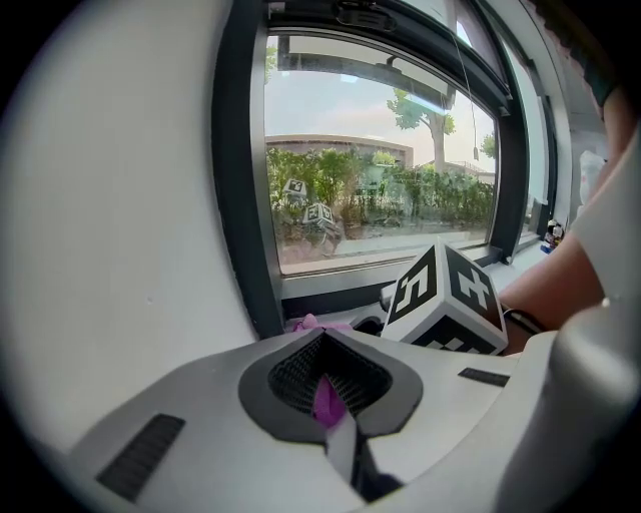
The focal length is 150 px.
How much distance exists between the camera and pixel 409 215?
1.220 ft

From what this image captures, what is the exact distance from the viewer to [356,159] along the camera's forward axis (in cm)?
29.6

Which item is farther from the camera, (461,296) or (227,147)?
(227,147)

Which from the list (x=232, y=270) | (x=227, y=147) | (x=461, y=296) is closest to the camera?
(x=461, y=296)

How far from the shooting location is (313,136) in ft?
0.85

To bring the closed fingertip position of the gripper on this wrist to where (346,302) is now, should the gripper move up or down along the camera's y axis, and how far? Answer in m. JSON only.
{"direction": "down", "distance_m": 0.041}

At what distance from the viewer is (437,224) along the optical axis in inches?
15.83

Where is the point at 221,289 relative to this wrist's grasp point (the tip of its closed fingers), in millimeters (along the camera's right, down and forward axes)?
(-113, -18, 29)

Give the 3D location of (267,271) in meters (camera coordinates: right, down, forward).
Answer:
(-0.069, 0.020, 0.184)

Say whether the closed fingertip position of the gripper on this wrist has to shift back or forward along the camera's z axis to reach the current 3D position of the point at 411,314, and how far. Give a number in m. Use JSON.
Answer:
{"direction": "back", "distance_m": 0.024}

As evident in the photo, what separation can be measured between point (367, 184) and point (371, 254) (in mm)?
175

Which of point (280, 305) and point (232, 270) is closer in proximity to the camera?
point (232, 270)

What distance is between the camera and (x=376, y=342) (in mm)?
79

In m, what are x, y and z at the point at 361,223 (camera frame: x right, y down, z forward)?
(0.091, -0.075, 0.353)

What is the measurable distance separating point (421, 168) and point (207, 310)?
1.665 feet

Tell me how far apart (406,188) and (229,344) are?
46.1 centimetres

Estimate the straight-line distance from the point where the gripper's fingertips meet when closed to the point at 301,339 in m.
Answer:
0.03

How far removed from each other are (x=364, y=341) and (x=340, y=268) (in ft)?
0.93

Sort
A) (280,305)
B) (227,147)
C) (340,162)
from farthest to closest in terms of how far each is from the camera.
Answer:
(340,162), (280,305), (227,147)

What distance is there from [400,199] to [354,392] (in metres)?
0.40

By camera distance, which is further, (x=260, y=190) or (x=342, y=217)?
(x=342, y=217)

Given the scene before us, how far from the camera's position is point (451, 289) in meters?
0.07

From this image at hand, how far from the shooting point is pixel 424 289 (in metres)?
0.09

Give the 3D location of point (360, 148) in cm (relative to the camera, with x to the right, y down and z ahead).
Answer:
(8.2, -23.4, 28.8)

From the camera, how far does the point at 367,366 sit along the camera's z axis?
2.50 inches

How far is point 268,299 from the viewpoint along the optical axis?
20.0 cm

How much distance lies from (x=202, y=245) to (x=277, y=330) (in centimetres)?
17.5
